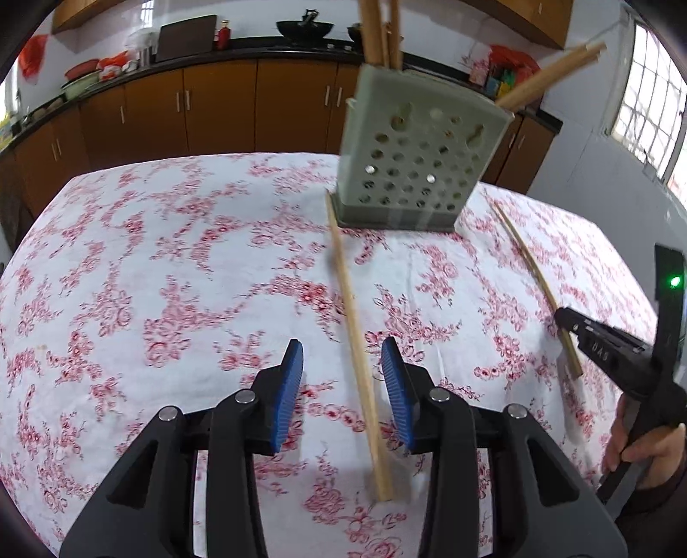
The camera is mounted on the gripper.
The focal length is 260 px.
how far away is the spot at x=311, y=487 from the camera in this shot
101 millimetres
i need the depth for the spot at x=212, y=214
218 millimetres
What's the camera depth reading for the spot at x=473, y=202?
321 millimetres
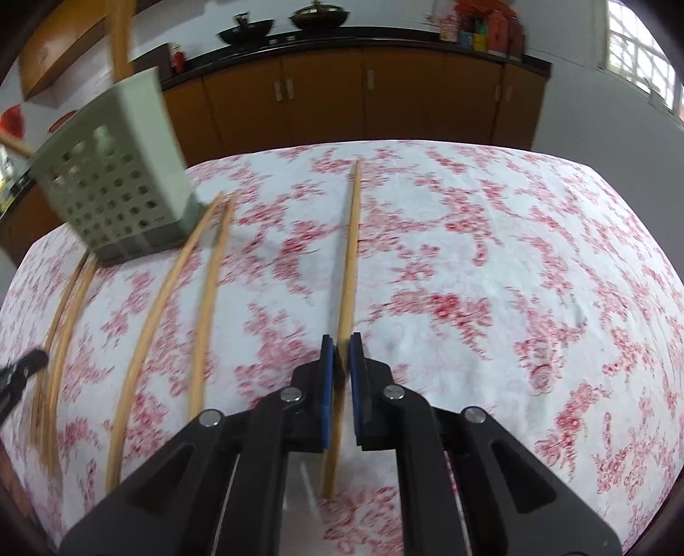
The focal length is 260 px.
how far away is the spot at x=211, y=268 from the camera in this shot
167 millimetres
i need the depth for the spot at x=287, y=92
972 millimetres
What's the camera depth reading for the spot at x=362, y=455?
96 millimetres
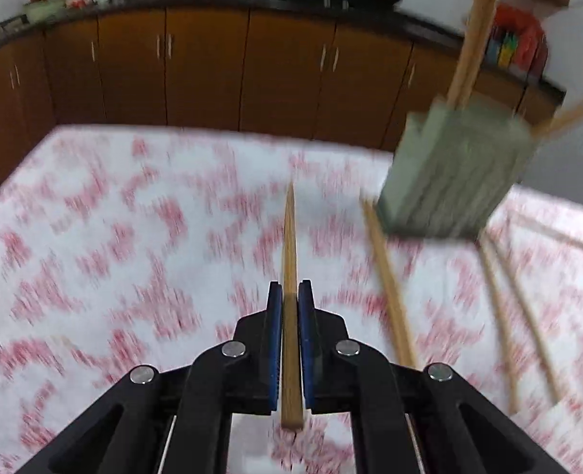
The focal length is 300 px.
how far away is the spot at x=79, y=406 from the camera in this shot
130 millimetres
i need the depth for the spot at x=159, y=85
1178 millimetres
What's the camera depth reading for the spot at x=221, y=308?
204 millimetres
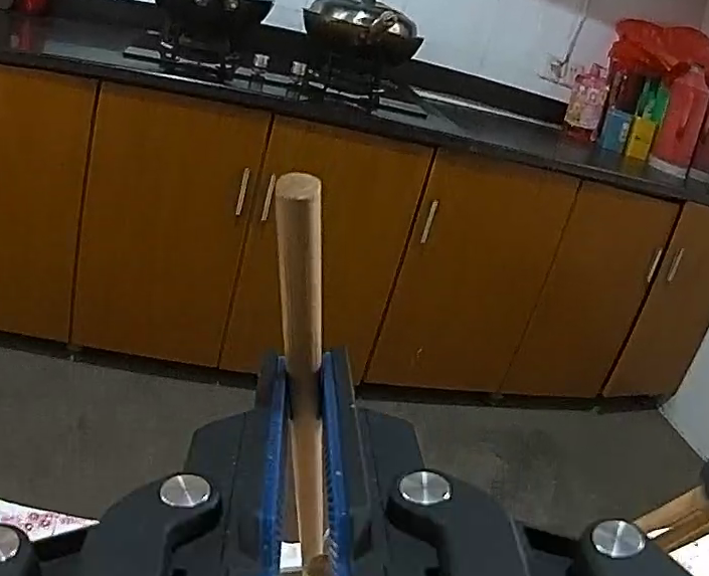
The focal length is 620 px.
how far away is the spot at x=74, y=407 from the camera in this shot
1304 millimetres
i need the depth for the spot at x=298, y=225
98 millimetres
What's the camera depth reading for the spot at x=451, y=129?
1400 millimetres
